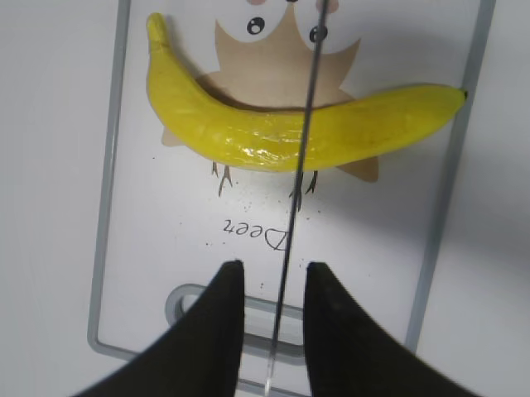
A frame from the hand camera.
Input: Is the banana within a radius of 20 cm around the gripper fingertips? Answer yes or no.
Output: yes
